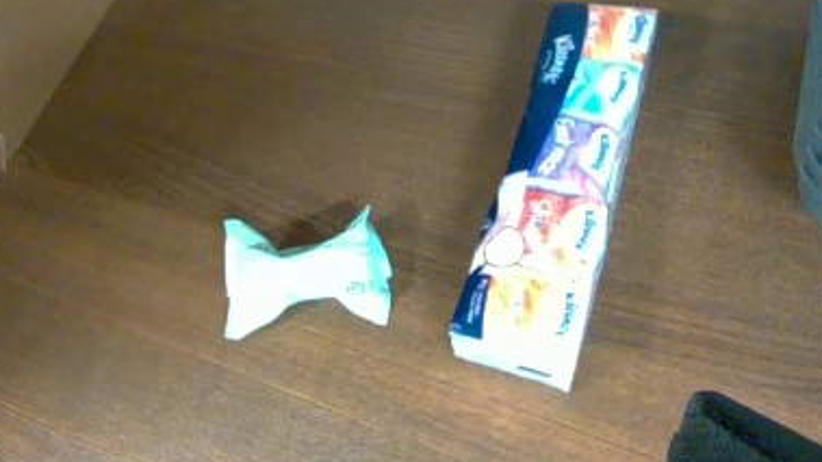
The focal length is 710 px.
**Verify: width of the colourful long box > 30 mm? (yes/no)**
yes

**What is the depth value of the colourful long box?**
405 mm

